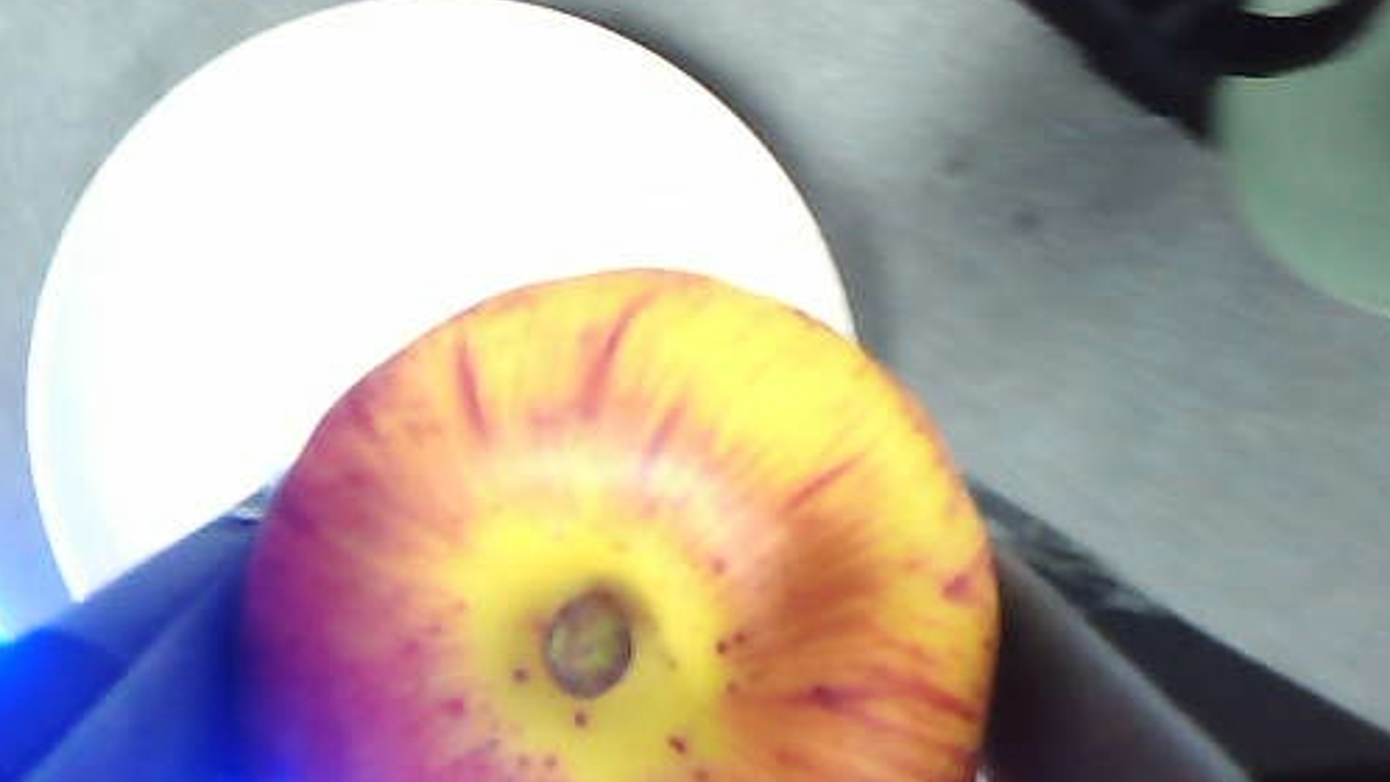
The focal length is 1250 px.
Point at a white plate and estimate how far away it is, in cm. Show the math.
Position in the image: (383, 163)
Opposite edges: (28, 364), (737, 119)
Apparent span = sqrt((737 - 28)**2 + (364 - 119)**2) = 750 px
Actual span ~ 18.2 cm
Depth = focal length * actual span / apparent span = 1250 * 18.2 / 750 = 30.3 cm
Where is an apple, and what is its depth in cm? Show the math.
Position in the image: (618, 568)
Opposite edges: (244, 607), (995, 607)
Apparent span = 995 - 244 = 751 px
Actual span ~ 5.9 cm
Depth = focal length * actual span / apparent span = 1250 * 5.9 / 751 = 9.8 cm
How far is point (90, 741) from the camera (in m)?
0.083
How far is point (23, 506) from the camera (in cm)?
33.3
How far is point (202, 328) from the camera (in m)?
0.326
